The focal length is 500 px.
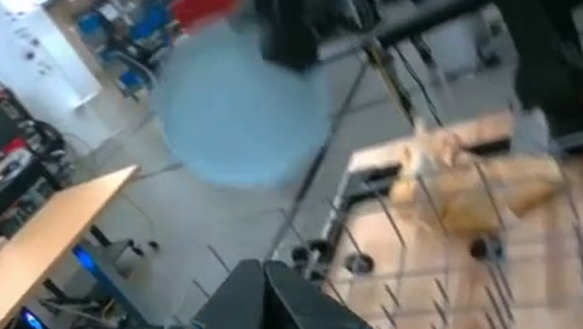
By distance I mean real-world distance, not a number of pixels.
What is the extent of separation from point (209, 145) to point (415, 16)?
0.841 meters

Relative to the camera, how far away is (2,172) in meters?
2.695

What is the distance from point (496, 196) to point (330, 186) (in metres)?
2.064

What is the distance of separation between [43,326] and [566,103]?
8.298 feet

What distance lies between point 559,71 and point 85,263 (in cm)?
214.7

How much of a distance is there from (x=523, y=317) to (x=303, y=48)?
405 millimetres

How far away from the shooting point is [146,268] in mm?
3058

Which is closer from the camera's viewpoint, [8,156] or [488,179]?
[488,179]

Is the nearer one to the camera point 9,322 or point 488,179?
point 488,179

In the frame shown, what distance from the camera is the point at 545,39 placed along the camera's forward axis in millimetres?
701

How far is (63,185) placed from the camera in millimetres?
2914

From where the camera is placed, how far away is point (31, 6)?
4.164m

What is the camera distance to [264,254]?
2.559 m

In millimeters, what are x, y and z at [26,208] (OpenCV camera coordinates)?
(-1565, 254, 2740)

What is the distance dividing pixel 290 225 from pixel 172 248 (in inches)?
36.15

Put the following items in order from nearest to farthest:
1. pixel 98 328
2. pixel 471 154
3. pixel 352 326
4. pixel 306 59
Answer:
pixel 352 326, pixel 306 59, pixel 471 154, pixel 98 328

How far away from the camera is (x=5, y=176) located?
2.650 meters

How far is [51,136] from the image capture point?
2826 mm

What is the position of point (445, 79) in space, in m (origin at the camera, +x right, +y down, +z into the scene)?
(0.883, -0.493, 3.103)

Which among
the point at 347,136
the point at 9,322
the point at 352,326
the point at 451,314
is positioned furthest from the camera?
the point at 347,136

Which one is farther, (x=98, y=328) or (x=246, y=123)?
(x=98, y=328)

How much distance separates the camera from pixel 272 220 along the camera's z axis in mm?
2798

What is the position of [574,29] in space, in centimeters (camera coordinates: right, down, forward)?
(59.2, -28.2, 116.7)
